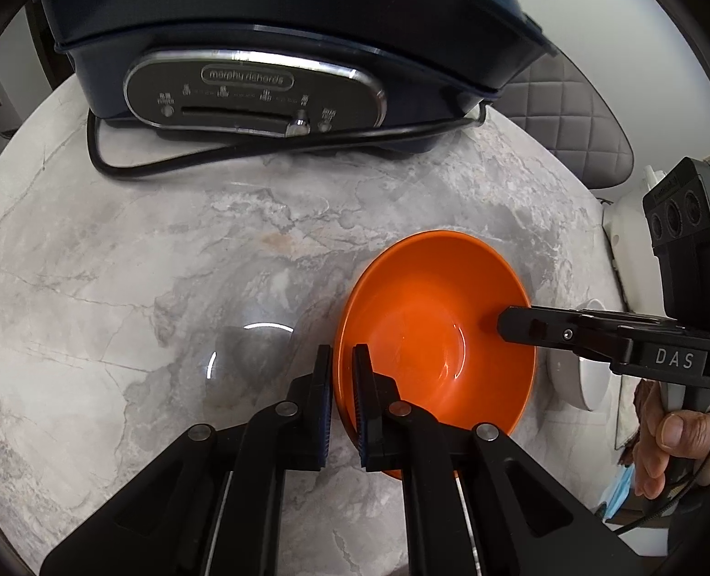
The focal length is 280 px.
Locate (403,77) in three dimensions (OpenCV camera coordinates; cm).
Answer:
(2.6, -10.8, 11.4)

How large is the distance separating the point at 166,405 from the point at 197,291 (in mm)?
68

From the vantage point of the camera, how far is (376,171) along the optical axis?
0.20 m

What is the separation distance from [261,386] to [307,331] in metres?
0.04

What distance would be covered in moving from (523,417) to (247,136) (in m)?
0.32

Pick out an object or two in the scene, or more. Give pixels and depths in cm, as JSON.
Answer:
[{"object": "marble counter", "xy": [169, 272], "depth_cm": 13.6}, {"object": "dark blue cooker", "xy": [277, 58], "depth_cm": 9.6}]

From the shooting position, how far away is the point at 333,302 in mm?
166

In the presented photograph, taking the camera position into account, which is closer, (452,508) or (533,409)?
(452,508)

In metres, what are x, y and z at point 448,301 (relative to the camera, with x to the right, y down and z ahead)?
(0.052, 0.008, 0.151)

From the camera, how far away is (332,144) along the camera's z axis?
0.397 ft

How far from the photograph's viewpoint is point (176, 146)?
0.15 meters

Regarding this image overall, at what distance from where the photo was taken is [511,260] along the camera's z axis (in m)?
0.23

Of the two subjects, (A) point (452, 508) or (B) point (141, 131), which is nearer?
(A) point (452, 508)

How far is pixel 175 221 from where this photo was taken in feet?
0.47

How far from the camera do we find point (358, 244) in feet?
0.59

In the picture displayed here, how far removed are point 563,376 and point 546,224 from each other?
17.9cm

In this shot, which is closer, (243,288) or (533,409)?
(243,288)

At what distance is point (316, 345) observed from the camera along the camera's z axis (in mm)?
157
